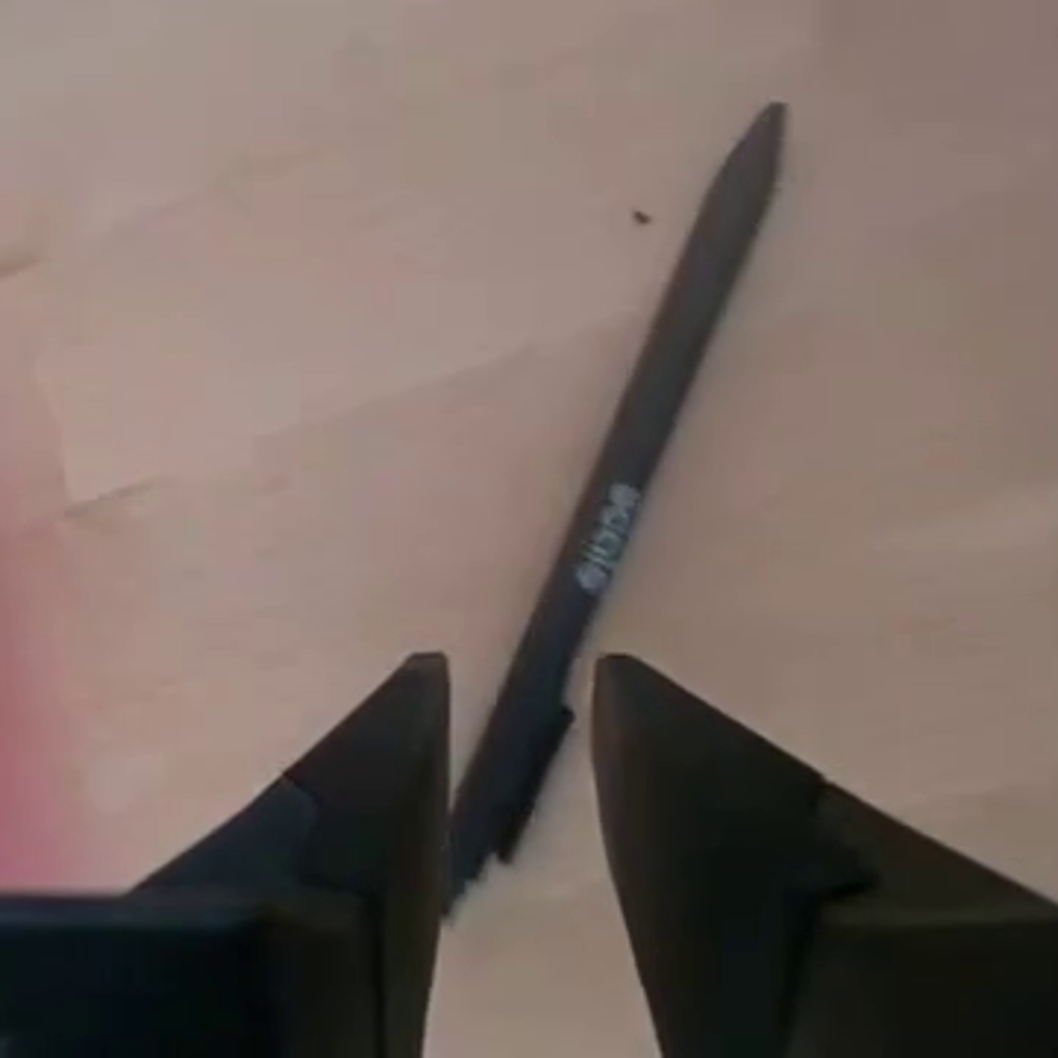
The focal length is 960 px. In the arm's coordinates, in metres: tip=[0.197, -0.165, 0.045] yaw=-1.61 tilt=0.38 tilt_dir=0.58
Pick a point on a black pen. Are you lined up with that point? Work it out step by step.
Black pen: pixel (633, 504)
Where the gripper would land: (576, 618)
Error right in the image ≈ 0.009 m
Error up in the image ≈ 0.019 m
Image right, in the arm's axes = (cos(yaw), sin(yaw)) = (cos(-1.61), sin(-1.61)) = (-0.039, -0.999)
Image up, in the arm's axes = (-sin(yaw), cos(yaw)) = (0.999, -0.039)
Move = error right × image right + error up × image up = 0.009 × (-0.039, -0.999) + 0.019 × (0.999, -0.039) = (0.019, -0.010) m
Goal = tip + move = (0.197, -0.165) + (0.019, -0.010) = (0.216, -0.175) m
Length of the move = √(0.019² + (-0.010)²) = 0.021 m
Lined up (within 0.02 m)? 0.021 ≥ 0.02, so no
